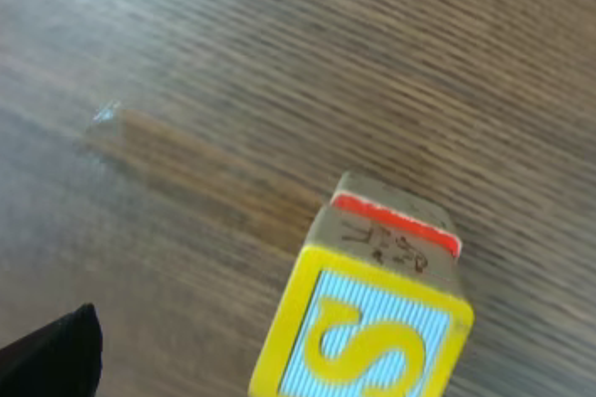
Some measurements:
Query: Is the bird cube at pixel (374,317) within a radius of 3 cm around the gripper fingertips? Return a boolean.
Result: True
